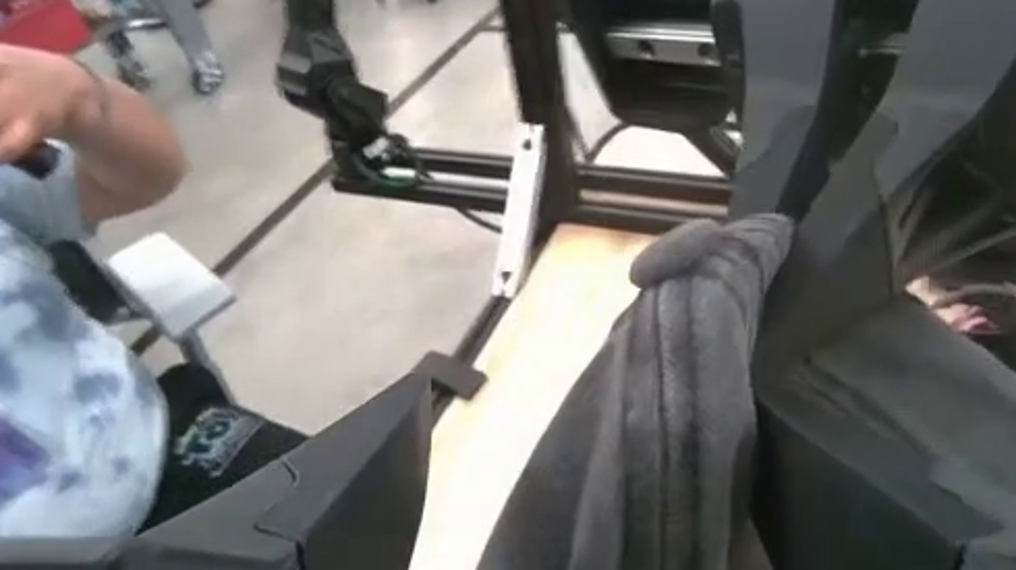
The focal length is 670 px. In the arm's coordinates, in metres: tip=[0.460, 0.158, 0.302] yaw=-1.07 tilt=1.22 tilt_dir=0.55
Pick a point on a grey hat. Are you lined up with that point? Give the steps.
Grey hat: at (650, 428)
Going straight down, the gripper lands at: (581, 397)
Error right in the picture ≈ 0.010 m
Error up in the picture ≈ -0.013 m
Picture right, in the arm's axes = (cos(yaw), sin(yaw)) = (cos(-1.07), sin(-1.07)) = (0.480, -0.877)
Picture up, in the arm's axes = (-sin(yaw), cos(yaw)) = (0.877, 0.480)
Move = error right × picture right + error up × picture up = 0.010 × (0.480, -0.877) + (-0.013) × (0.877, 0.480) = (-0.007, -0.015) m
Target = tip + move = (0.460, 0.158) + (-0.007, -0.015) = (0.453, 0.143) m
Length of the move = √((-0.007)² + (-0.015)²) = 0.017 m
Lined up (within 0.02 m)? 0.017 < 0.02, so yes
